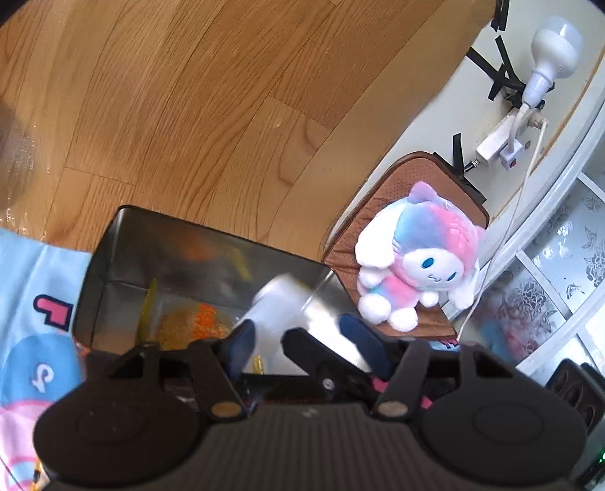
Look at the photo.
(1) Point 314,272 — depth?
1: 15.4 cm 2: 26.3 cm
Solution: 2
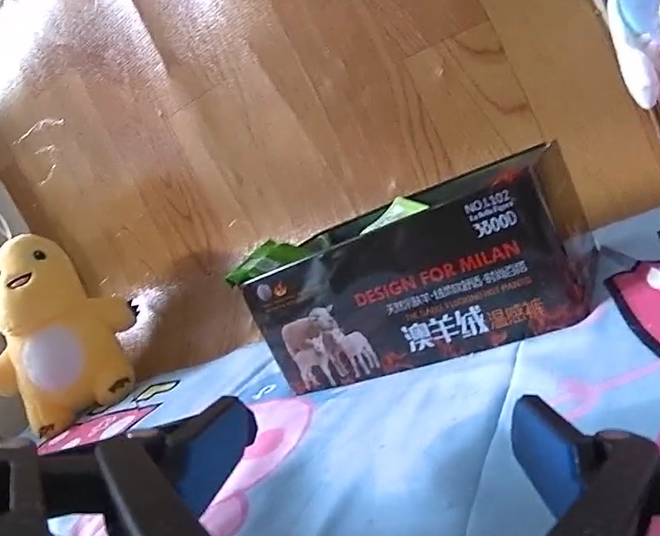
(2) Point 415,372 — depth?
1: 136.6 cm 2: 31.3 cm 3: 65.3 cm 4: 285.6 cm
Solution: 2
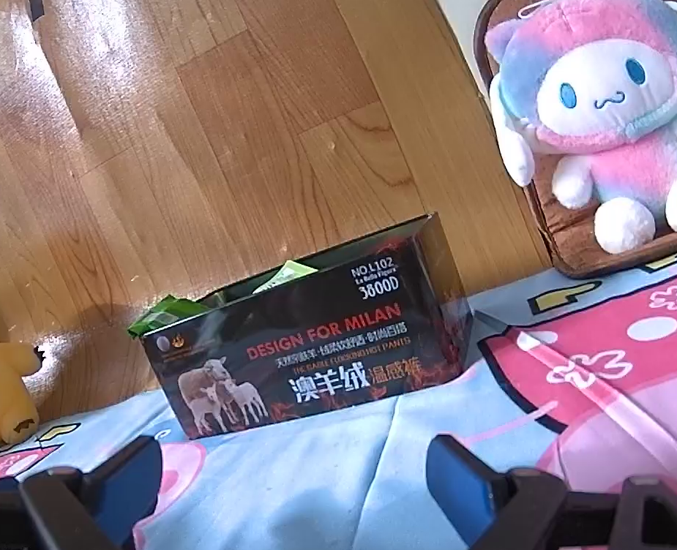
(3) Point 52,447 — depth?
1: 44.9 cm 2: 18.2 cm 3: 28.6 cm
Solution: 1
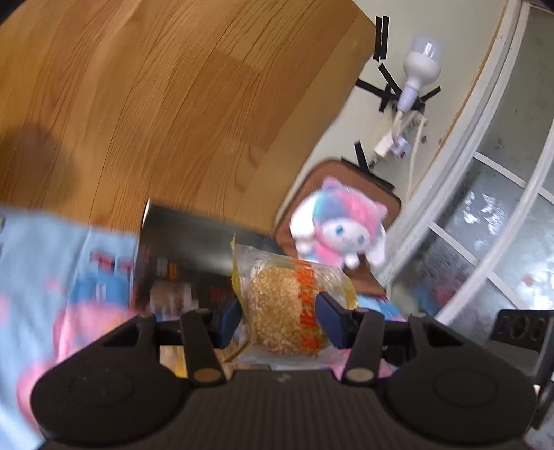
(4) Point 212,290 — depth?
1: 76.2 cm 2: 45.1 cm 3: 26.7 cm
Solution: 3
